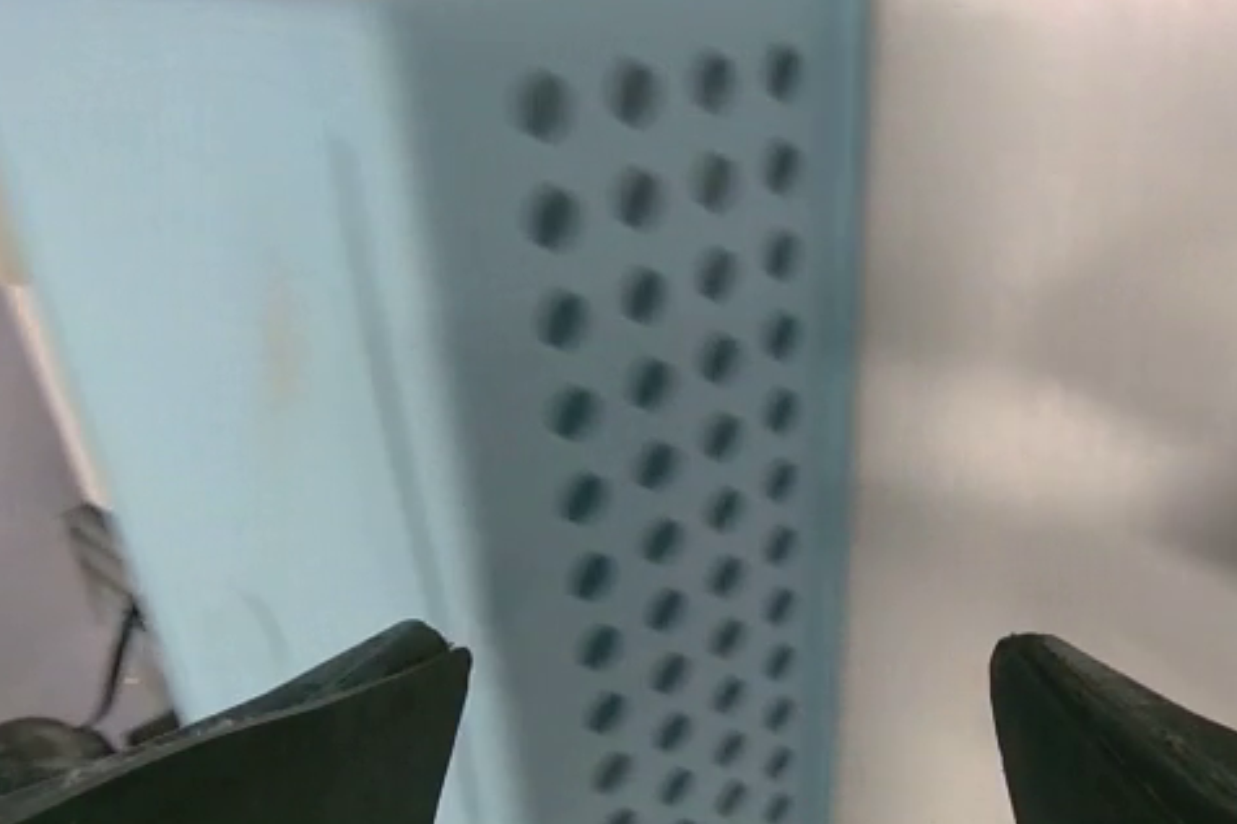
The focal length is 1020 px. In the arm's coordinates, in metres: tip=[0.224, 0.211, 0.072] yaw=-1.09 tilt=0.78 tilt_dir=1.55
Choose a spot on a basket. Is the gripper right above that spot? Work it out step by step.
Basket: at (437, 240)
Going straight down, the gripper lands at: (948, 493)
Offset right in the picture ≈ -0.035 m
Offset up in the picture ≈ 0.057 m
Picture right, in the arm's axes = (cos(yaw), sin(yaw)) = (cos(-1.09), sin(-1.09)) = (0.462, -0.887)
Picture up, in the arm's axes = (-sin(yaw), cos(yaw)) = (0.887, 0.462)
Move = offset right * picture right + offset up * picture up = -0.035 * (0.462, -0.887) + 0.057 * (0.887, 0.462) = (0.034, 0.057) m
Target = tip + move = (0.224, 0.211) + (0.034, 0.057) = (0.258, 0.268) m
Length of the move = sqrt(0.034^2 + 0.057^2) = 0.066 m
Lined up (within 0.02 m)? 0.066 >= 0.02, so no
